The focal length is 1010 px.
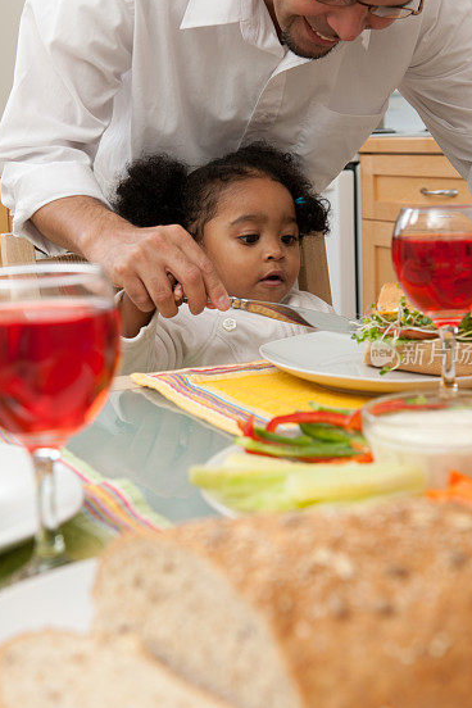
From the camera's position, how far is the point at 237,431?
3.34 ft

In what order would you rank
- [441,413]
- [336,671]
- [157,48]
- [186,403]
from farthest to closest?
1. [157,48]
2. [186,403]
3. [441,413]
4. [336,671]

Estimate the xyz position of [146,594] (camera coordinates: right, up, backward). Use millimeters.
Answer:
(-42, -114, -478)

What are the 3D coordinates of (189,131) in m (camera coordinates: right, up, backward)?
(-0.10, 0.46, -2.09)

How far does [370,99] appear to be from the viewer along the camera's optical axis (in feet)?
7.15

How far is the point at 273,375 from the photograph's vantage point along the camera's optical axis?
4.18 ft

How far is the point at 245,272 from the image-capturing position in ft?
6.59

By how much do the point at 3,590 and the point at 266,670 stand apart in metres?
0.24

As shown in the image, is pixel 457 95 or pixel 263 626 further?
pixel 457 95

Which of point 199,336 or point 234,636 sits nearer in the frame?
point 234,636

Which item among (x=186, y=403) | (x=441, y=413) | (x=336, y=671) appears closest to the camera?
(x=336, y=671)

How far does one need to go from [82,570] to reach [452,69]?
6.09ft

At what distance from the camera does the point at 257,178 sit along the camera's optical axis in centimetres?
201

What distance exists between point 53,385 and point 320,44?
1437mm

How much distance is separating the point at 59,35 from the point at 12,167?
9.7 inches

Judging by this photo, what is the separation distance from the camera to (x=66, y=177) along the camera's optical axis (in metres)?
1.67

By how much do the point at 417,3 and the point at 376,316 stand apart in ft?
2.83

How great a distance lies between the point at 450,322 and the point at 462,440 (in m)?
0.36

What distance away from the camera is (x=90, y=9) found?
5.85 feet

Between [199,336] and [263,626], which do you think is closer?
[263,626]

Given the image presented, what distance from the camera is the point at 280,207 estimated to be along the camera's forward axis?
2026 millimetres

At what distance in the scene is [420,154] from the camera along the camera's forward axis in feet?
11.9

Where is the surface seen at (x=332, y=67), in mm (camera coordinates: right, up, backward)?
(199, 589, -2079)
